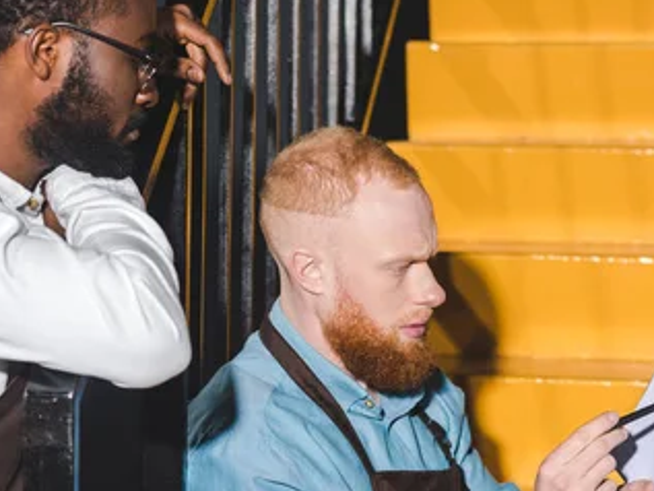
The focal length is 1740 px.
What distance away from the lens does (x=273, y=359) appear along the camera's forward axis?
7.14 feet

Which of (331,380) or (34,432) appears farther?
(331,380)

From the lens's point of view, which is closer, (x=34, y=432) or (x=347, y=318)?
(x=34, y=432)

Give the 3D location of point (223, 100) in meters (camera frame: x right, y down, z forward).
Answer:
(-0.15, -0.21, 2.57)

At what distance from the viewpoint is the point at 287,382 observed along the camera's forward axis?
215cm

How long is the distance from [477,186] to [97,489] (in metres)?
1.37

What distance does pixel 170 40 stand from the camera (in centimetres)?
230

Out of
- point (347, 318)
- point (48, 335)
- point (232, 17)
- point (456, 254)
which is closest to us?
point (48, 335)

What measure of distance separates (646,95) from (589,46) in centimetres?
15

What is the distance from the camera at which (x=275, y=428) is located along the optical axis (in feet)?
6.86

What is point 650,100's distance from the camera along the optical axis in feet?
11.2

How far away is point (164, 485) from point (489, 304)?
3.74 ft

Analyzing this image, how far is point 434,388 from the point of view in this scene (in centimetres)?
237

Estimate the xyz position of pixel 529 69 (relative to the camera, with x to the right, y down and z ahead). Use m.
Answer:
(0.40, -0.35, 3.47)

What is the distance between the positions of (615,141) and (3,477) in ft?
5.93

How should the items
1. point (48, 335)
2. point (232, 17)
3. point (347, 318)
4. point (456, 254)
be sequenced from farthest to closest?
point (456, 254)
point (232, 17)
point (347, 318)
point (48, 335)

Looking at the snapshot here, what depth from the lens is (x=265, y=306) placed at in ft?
9.96

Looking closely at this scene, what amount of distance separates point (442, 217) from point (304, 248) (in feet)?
3.68

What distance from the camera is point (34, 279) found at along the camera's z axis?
1.76 metres

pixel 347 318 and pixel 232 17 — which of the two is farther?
pixel 232 17

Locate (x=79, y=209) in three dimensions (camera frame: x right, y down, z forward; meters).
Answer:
(-0.28, -0.04, 1.96)

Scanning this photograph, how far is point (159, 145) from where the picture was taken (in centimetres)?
221

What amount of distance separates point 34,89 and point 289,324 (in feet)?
1.57
